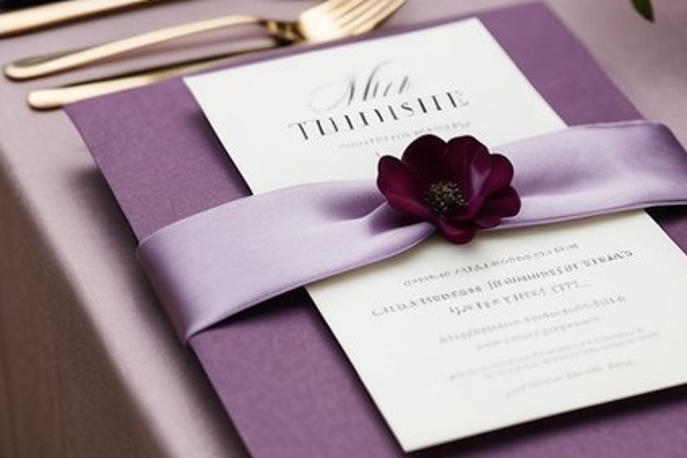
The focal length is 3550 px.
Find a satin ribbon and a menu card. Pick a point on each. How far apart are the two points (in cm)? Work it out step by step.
Satin ribbon: at (377, 233), depth ≈ 133.5 cm
Menu card: at (491, 283), depth ≈ 131.4 cm
Difference in the image plane ≈ 4.6 cm
Depth difference = 133.5 - 131.4 = 2.1 cm
Straight-line distance = √(difference in the image plane² + depth difference²) = √(4.6² + 2.1²) = 5.1 cm
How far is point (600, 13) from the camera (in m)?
1.550
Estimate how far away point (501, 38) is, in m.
1.484
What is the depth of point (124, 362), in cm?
132.2
